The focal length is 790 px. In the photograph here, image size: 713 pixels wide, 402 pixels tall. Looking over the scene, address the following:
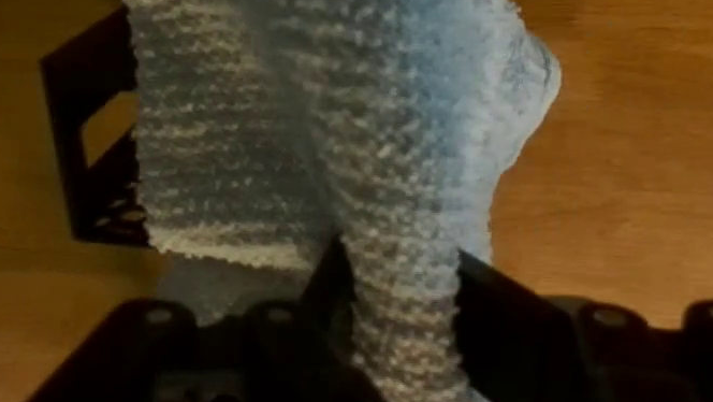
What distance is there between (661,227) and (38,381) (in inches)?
16.64

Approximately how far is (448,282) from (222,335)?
0.051 metres

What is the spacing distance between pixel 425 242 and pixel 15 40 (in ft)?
1.155

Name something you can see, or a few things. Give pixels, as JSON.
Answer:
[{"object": "cloth", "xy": [253, 15]}]

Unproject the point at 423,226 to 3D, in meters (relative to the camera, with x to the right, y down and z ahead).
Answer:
(0.012, 0.005, 0.155)

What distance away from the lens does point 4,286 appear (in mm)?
515

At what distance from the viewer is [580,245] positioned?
43.6cm

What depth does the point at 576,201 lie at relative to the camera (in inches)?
16.72

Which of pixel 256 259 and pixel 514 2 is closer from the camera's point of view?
pixel 256 259

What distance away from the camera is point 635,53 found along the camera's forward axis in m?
0.385

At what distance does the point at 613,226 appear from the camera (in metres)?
0.428

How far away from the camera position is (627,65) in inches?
15.28

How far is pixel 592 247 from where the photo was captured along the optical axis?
1.430 feet

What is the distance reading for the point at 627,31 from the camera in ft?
1.248

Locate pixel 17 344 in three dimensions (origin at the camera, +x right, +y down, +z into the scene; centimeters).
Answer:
(-24.2, 10.3, 54.0)

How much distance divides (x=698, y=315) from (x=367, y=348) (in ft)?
0.194
